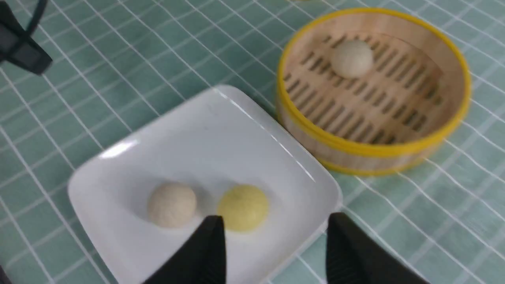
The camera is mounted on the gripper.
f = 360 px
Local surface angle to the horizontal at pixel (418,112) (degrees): 11 degrees
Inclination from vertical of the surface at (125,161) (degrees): 69 degrees
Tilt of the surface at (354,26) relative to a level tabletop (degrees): 77 degrees
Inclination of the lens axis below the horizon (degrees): 59 degrees
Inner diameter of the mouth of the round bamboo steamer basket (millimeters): 211mm
